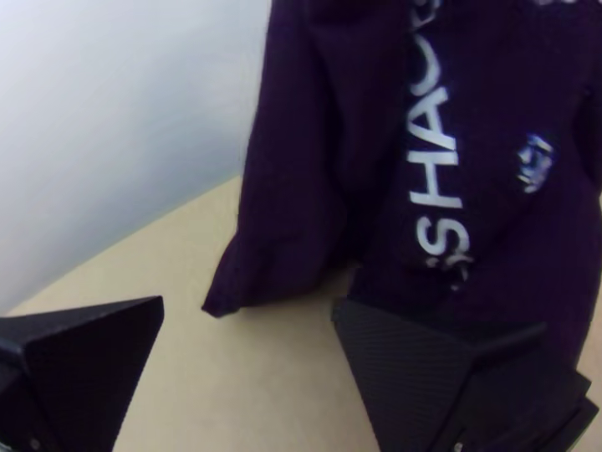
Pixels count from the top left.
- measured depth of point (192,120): 489 millimetres
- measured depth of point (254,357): 236 millimetres
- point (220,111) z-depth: 512 millimetres
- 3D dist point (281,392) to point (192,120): 475 millimetres
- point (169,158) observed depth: 497 millimetres
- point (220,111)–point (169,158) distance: 135 millimetres
